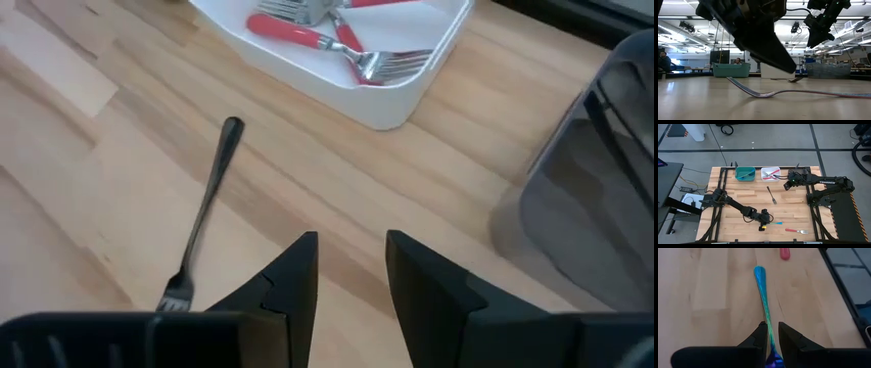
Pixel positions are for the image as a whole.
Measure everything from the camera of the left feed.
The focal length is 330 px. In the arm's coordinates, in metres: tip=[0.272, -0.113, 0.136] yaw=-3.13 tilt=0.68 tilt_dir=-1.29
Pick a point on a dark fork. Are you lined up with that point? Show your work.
Dark fork: at (204, 208)
Spot straight below the gripper: (378, 265)
Error right in the image ≈ -0.142 m
Error up in the image ≈ 0.047 m
Image right, in the arm's axes = (cos(yaw), sin(yaw)) = (cos(-3.13), sin(-3.13)) = (-1.000, -0.012)
Image up, in the arm's axes = (-sin(yaw), cos(yaw)) = (0.012, -1.000)
Move = error right · image right + error up · image up = -0.142 · (-1.000, -0.012) + 0.047 · (0.012, -1.000) = (0.143, -0.045) m
New position = tip + move = (0.272, -0.113) + (0.143, -0.045) = (0.415, -0.158) m
Distance to move = √(0.143² + (-0.045)²) = 0.150 m
Lined up (within 0.02 m)? 0.150 ≥ 0.02, so no
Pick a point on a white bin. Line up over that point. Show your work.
White bin: at (393, 103)
Spot straight below the gripper: (378, 265)
Error right in the image ≈ 0.017 m
Error up in the image ≈ 0.101 m
Image right, in the arm's axes = (cos(yaw), sin(yaw)) = (cos(-3.13), sin(-3.13)) = (-1.000, -0.012)
Image up, in the arm's axes = (-sin(yaw), cos(yaw)) = (0.012, -1.000)
Move = error right · image right + error up · image up = 0.017 · (-1.000, -0.012) + 0.101 · (0.012, -1.000) = (-0.016, -0.101) m
New position = tip + move = (0.272, -0.113) + (-0.016, -0.101) = (0.256, -0.214) m
Distance to move = √((-0.016)² + (-0.101)²) = 0.102 m
Lined up already (within 0.02 m)? 0.102 ≥ 0.02, so no
